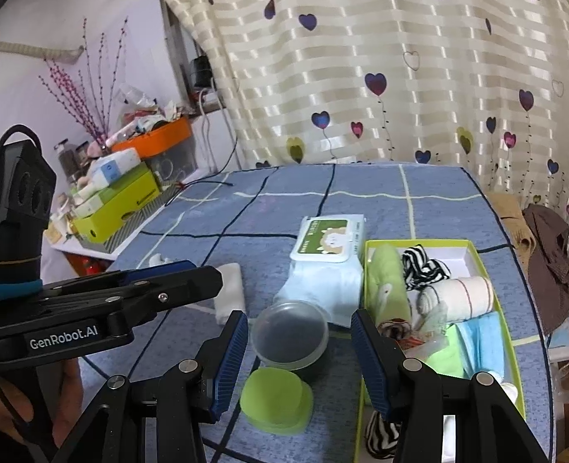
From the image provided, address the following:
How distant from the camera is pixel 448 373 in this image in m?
0.174

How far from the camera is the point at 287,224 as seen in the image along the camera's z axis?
451 millimetres

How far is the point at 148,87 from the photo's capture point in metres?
0.765

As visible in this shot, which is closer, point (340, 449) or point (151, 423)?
point (340, 449)

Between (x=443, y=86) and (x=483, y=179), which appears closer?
(x=443, y=86)

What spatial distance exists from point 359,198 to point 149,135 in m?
0.642

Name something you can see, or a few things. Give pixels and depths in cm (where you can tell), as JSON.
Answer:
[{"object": "green towel", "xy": [387, 288], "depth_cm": 22.9}, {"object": "green-rimmed box", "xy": [501, 308]}, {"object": "cream roll", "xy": [460, 296], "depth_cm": 20.3}]

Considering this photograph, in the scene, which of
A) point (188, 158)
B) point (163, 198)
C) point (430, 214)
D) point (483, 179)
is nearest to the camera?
point (430, 214)

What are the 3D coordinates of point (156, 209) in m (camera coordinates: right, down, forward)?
(-0.378, -0.070, 0.686)

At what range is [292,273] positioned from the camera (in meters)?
0.266

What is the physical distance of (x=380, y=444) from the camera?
135mm

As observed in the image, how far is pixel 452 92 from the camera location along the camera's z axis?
1.571ft

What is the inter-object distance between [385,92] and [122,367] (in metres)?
0.794

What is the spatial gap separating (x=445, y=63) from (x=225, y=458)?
83.0 cm

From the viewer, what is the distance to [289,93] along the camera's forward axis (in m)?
0.600

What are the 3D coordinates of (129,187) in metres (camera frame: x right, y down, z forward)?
(-0.463, -0.137, 0.654)

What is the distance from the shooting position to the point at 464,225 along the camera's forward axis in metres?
0.346

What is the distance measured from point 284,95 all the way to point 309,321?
591 mm
